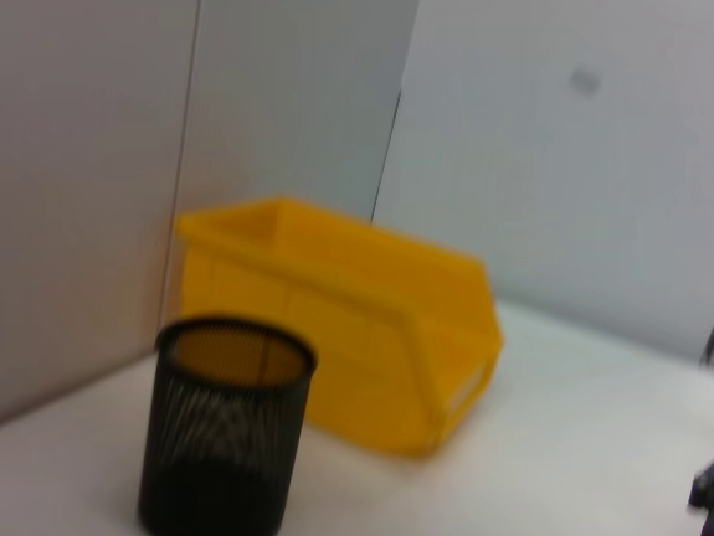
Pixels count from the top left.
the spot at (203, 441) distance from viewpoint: 371 mm
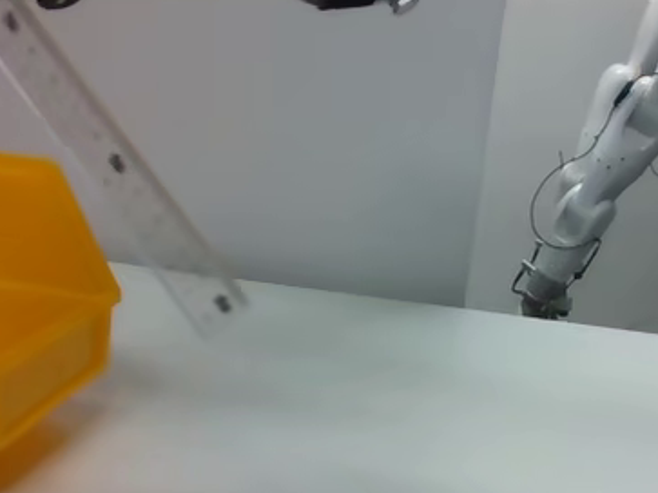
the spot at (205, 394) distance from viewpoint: 579 mm
